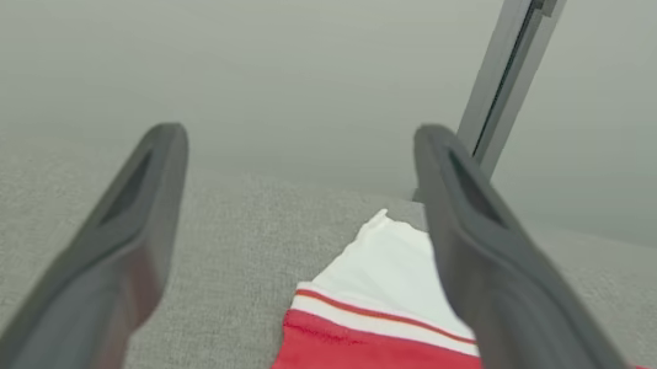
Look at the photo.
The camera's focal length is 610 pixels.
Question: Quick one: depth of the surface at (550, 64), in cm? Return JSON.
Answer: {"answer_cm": 69.0}

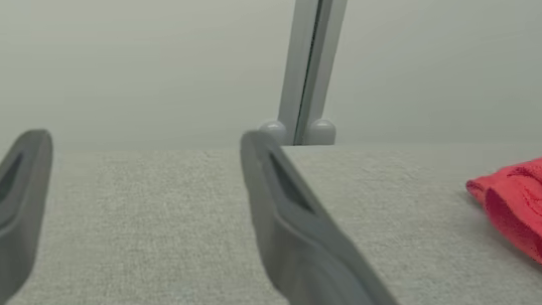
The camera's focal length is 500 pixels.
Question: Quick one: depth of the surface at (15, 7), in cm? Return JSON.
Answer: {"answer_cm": 51.1}

